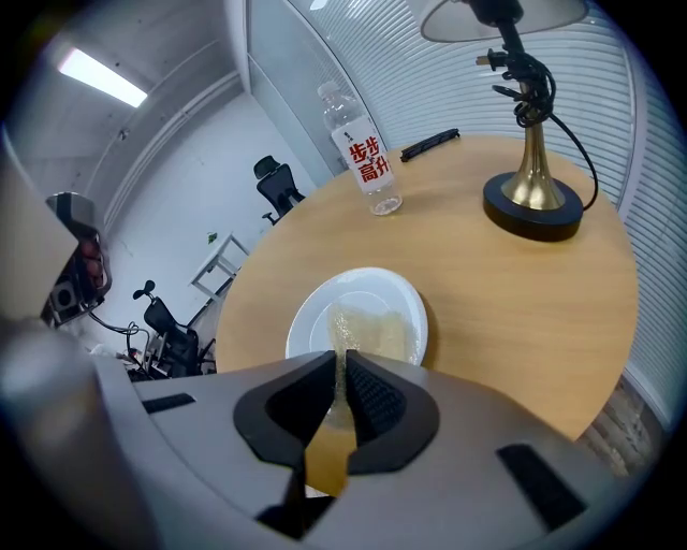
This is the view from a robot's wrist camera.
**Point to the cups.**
not found

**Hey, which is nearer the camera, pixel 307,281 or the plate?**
the plate

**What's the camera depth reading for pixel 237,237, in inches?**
104.2 inches

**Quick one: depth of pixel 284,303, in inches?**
10.1 inches

